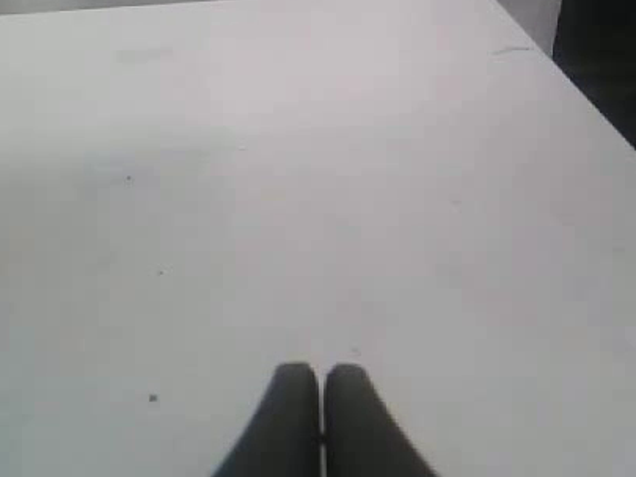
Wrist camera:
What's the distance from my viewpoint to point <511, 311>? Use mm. 386
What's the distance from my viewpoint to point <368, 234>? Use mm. 436
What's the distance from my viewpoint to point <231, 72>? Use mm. 601
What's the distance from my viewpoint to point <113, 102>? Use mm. 563
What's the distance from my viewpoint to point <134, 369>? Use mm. 356
